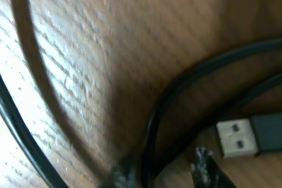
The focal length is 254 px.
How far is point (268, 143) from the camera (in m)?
0.097
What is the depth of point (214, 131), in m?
0.098
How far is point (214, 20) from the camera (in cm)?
8.5
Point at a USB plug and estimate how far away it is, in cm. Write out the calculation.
Location: (266, 135)
Edge pixels: (263, 115), (269, 152)
Size in the image = √((269 − 263)² + (152 − 115)²) = 37 px
Actual size ≈ 1.4 cm
Distance = focal length × actual size / size in the image = 254 × 1.4 / 37 = 9.6 cm
